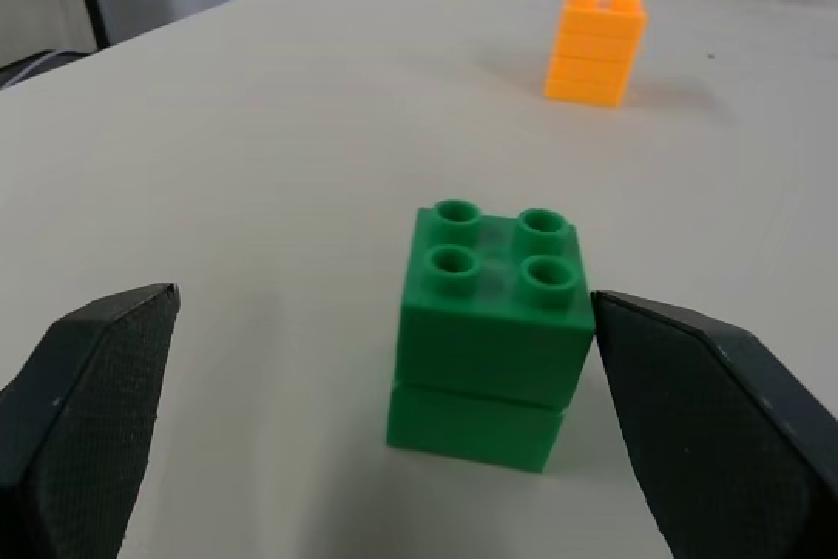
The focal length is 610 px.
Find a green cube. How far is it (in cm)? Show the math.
Position in the image: (493, 337)
Edge pixels: (405, 285), (592, 317)
Size in the image = √((592 - 405)² + (317 - 285)²) = 190 px
Actual size ≈ 3.0 cm
Distance = focal length · actual size / size in the image = 610 · 3.0 / 190 = 9.6 cm
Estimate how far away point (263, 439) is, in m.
0.116
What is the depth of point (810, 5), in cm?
34.7
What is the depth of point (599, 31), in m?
0.227
